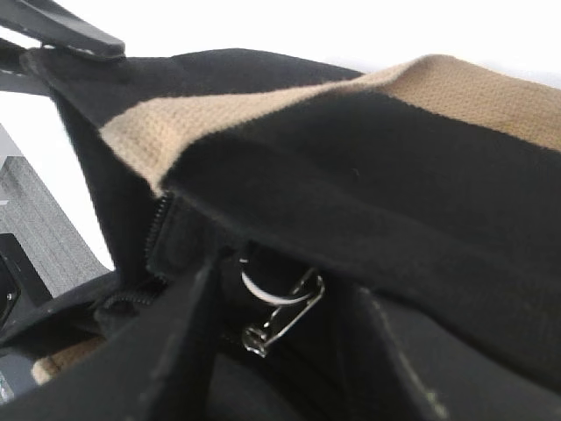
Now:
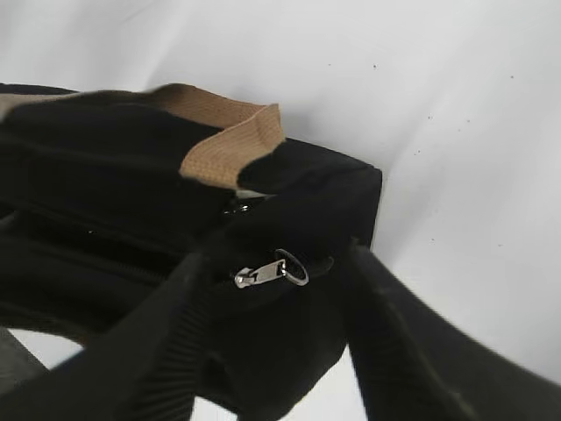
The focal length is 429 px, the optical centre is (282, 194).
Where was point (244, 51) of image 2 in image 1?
out of view
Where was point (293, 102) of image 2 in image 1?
out of view
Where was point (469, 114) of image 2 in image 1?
out of view
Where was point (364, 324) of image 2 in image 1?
on the gripper
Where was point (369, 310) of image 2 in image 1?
on the gripper
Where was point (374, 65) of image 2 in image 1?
out of view
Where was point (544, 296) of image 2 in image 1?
out of view
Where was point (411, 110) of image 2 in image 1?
out of view
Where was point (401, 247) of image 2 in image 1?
out of view
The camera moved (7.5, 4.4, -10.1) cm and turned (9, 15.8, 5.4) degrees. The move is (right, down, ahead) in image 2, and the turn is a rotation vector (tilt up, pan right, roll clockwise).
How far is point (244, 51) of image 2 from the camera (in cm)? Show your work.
Match in image 1: out of view, so can't triangulate
Depth by eye ≈ 36.8 cm
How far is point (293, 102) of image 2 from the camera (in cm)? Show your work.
Match in image 1: out of view, so can't triangulate
Depth by eye ≈ 35.7 cm
